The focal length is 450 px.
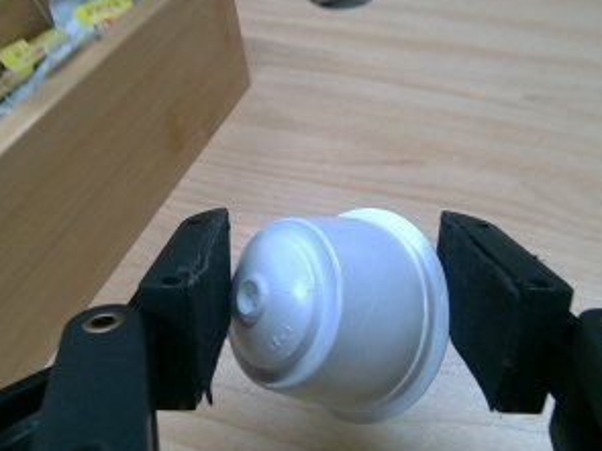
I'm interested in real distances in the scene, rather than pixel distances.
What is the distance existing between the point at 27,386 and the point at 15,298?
0.318 feet

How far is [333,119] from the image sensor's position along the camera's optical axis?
23.7 cm

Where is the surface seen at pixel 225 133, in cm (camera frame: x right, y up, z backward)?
(-4.0, 4.9, -23.8)

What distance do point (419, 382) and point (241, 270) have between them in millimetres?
43

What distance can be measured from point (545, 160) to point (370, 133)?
0.273ft

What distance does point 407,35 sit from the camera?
0.906 ft

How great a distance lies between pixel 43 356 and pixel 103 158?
79 mm

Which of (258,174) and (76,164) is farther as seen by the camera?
(258,174)

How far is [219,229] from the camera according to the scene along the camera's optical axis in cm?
9.3

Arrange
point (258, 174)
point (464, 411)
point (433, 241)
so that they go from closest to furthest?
point (464, 411), point (433, 241), point (258, 174)

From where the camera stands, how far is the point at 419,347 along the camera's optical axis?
8.7 cm

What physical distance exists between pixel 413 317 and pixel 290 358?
25 mm

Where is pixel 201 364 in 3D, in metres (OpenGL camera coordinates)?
(-0.017, -0.024, -0.075)

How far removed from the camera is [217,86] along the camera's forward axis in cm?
22.8

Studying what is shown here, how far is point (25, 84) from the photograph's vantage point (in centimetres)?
17.0

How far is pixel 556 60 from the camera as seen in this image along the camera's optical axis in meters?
0.250

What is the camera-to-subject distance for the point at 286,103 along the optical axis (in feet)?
0.813

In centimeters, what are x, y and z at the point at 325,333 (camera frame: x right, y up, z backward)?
(0.4, -1.9, -7.9)

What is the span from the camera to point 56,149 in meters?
0.147

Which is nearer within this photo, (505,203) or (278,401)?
(278,401)

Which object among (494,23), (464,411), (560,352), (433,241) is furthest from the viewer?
(494,23)

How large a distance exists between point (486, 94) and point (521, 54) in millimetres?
44

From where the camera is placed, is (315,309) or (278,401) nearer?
(315,309)
